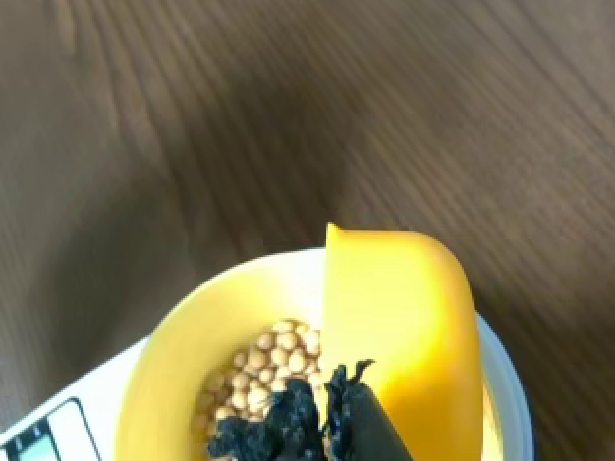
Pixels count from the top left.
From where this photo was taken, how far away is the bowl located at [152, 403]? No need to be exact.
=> The bowl located at [152, 403] appears at a camera distance of 21 centimeters.
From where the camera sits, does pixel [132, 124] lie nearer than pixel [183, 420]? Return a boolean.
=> false
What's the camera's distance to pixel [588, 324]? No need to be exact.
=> Relative to the camera, pixel [588, 324] sits at a depth of 27 centimeters.
